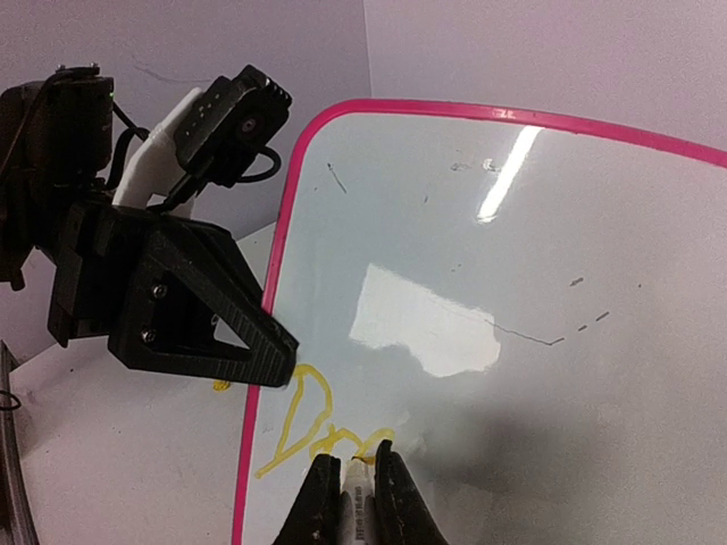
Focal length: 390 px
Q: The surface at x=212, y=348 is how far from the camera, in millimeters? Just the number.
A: 171
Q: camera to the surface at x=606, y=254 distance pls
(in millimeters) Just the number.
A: 106
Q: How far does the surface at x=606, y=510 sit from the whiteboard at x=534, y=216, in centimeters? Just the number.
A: 10.6
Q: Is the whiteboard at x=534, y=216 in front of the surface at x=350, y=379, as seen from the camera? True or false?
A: true
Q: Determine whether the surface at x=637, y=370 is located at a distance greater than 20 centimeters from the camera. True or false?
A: false
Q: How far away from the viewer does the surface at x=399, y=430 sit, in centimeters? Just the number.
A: 13.3
